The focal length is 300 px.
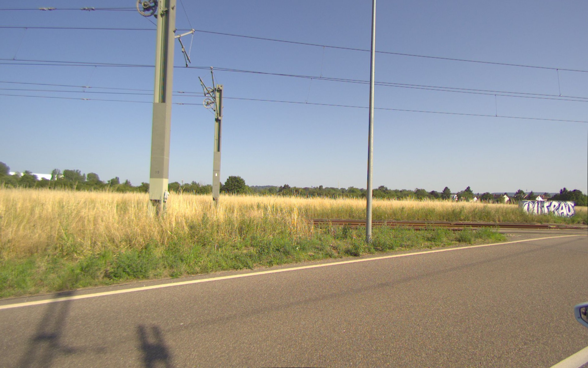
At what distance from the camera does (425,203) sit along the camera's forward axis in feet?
63.1

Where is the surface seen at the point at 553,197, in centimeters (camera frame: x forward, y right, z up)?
(2113, 1803, -75)

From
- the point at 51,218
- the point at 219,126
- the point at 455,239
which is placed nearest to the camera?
the point at 51,218

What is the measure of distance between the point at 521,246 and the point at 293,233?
6193mm

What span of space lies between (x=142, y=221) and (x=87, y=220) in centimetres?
104

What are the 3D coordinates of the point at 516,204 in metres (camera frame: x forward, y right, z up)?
(19.05, 13.92, -1.13)

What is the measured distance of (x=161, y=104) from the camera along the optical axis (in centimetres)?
808

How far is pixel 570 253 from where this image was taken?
7.44 metres

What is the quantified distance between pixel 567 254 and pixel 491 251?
1783 millimetres

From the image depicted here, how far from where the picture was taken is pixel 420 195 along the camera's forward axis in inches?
777

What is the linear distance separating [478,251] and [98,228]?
8579 mm

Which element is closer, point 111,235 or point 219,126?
point 111,235

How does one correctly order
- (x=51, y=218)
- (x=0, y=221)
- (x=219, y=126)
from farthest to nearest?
(x=219, y=126) → (x=51, y=218) → (x=0, y=221)

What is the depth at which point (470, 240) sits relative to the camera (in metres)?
8.81

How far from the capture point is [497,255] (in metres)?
7.04

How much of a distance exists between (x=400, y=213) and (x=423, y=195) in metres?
2.69

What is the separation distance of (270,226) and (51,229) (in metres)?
4.60

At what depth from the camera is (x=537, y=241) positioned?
30.0 feet

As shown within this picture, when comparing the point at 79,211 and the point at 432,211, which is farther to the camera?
the point at 432,211

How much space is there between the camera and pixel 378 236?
295 inches

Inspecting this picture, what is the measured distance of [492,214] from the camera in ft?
59.8

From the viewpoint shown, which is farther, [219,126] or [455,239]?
[219,126]

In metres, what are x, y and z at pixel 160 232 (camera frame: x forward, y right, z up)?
(6.73, -3.03, -0.99)
